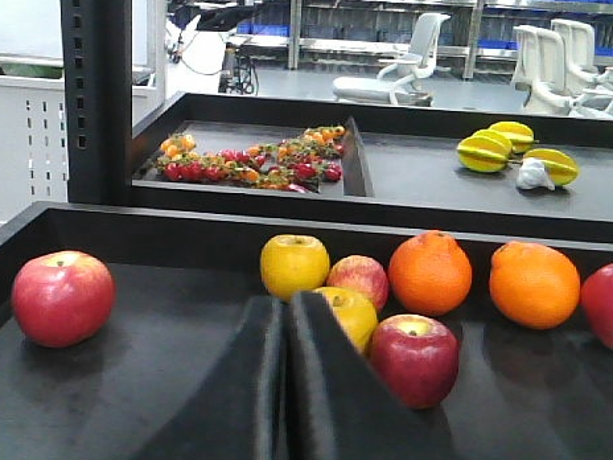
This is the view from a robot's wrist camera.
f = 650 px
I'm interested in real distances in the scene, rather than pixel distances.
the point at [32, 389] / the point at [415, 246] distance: 42 cm
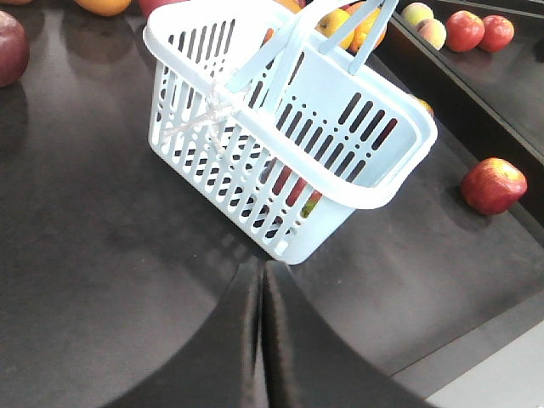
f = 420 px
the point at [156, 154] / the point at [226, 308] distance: 41 cm
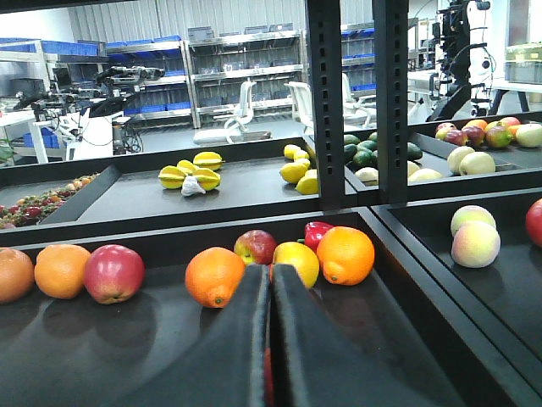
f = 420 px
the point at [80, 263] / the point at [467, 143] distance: 126 cm
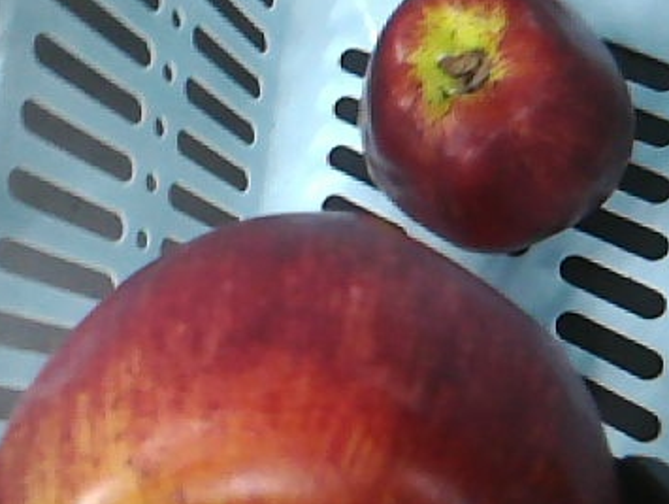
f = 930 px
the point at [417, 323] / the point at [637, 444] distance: 20 cm
